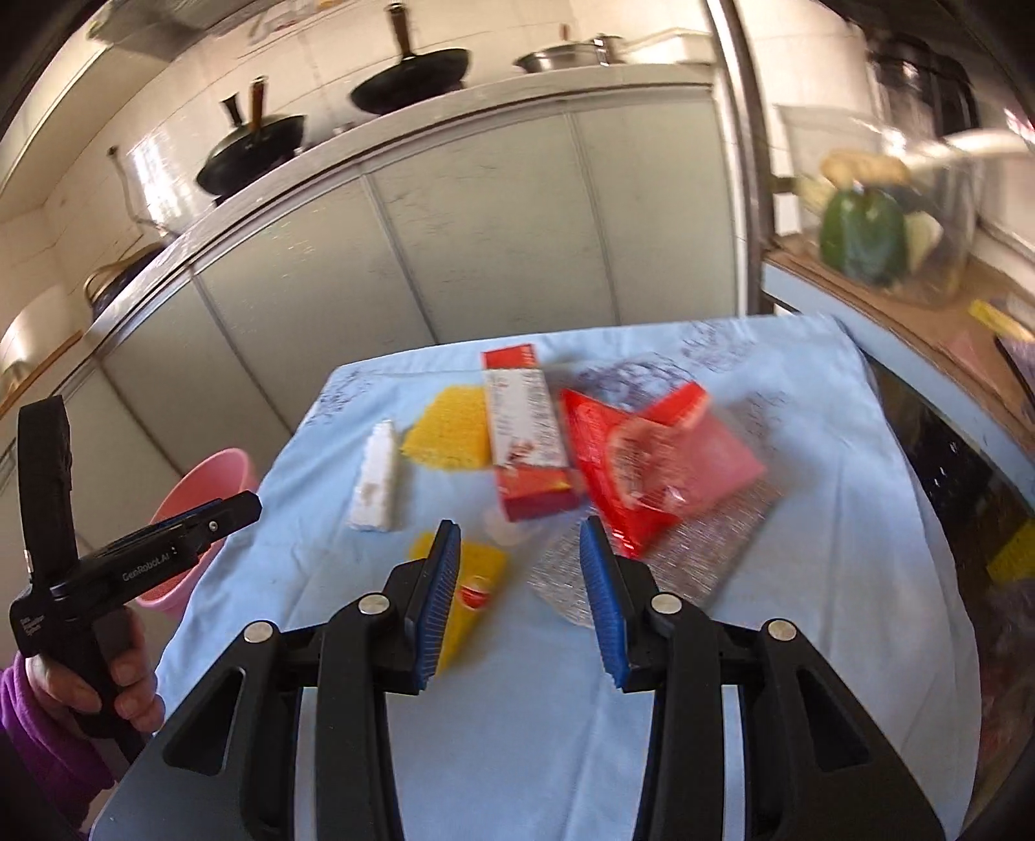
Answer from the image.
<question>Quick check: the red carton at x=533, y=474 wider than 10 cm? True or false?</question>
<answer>false</answer>
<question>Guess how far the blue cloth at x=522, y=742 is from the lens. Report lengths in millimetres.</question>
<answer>around 132 mm</answer>
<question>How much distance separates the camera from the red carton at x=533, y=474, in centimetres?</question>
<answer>around 21.6 cm</answer>
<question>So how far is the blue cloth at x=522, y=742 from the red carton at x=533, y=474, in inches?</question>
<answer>around 5.5 in</answer>
